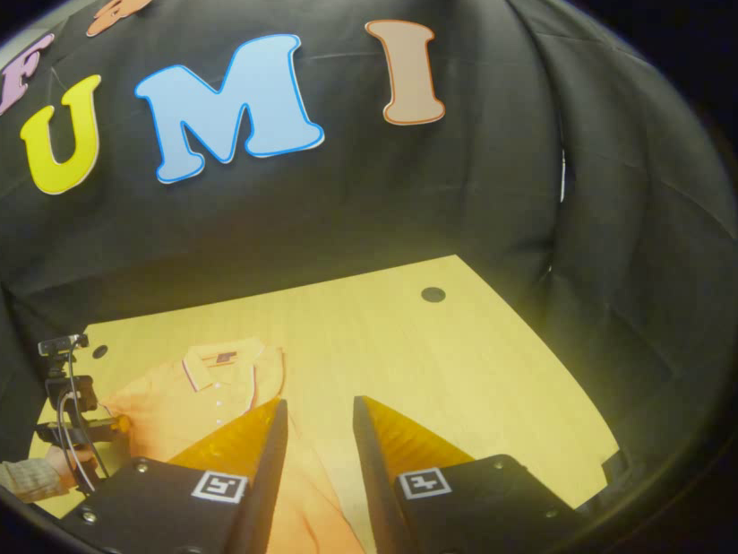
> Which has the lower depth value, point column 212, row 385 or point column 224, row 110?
point column 212, row 385
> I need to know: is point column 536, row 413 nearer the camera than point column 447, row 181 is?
yep
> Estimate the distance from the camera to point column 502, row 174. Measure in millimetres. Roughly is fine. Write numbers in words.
six hundred fifty-two millimetres
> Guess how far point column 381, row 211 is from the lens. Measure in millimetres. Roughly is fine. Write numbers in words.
seven hundred thirteen millimetres
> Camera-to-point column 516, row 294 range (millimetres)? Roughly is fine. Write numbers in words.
seven hundred sixty-two millimetres
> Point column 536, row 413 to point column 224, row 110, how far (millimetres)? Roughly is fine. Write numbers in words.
nine hundred twenty-four millimetres
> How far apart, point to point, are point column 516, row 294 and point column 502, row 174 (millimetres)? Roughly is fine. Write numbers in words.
three hundred seventy-seven millimetres
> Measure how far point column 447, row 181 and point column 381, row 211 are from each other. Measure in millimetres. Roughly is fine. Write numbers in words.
two hundred three millimetres
